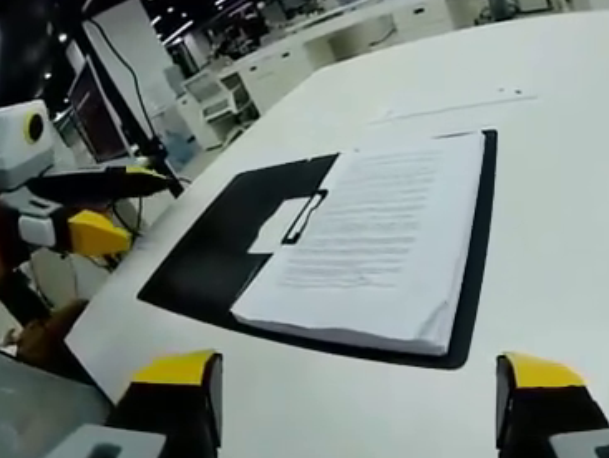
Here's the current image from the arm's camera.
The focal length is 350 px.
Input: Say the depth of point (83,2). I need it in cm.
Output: 310.4 cm.
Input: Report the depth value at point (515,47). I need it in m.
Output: 0.590 m.
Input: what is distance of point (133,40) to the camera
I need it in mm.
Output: 3921 mm.
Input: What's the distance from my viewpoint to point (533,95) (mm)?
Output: 413 mm.
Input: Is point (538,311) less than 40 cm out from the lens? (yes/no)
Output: Yes.
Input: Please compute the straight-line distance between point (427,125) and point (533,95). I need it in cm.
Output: 17.6 cm.
